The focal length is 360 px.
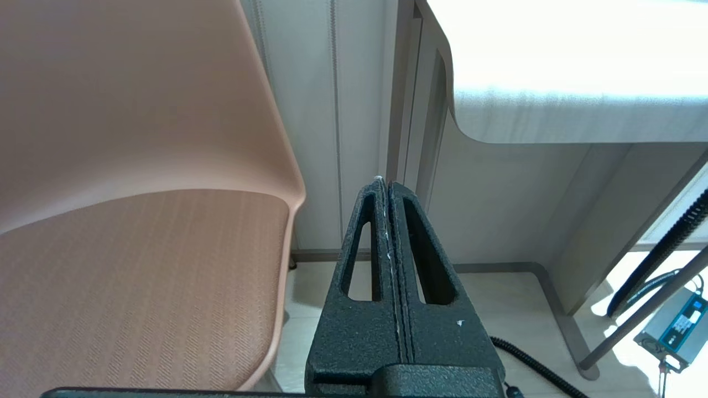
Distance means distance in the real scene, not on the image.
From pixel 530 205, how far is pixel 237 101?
0.698m

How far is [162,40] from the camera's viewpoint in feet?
1.506

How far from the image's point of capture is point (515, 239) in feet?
3.141

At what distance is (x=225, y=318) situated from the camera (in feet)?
1.372

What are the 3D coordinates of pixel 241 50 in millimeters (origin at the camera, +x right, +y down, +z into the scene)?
(-143, -197, 459)

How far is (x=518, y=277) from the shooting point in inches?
39.86

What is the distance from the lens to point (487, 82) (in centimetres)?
31.4

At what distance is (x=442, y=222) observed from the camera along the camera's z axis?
2.979 ft

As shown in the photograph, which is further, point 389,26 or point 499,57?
point 389,26

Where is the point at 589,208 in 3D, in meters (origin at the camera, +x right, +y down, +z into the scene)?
(0.540, 0.009, 0.814)

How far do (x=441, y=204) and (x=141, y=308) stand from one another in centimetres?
64.2

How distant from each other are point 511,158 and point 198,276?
63.0cm

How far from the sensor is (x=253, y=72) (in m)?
0.473

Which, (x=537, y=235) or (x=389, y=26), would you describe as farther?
(x=537, y=235)

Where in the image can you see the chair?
(139,194)

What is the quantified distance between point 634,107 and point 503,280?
0.774 metres

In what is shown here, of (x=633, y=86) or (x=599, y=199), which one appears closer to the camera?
(x=633, y=86)

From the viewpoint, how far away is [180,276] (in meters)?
0.459
